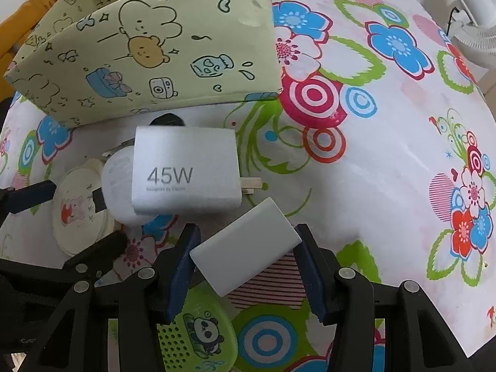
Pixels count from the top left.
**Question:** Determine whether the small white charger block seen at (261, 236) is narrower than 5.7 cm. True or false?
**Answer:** true

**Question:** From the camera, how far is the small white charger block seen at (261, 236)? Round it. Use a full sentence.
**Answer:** The small white charger block seen at (261, 236) has a depth from the camera of 10 cm.

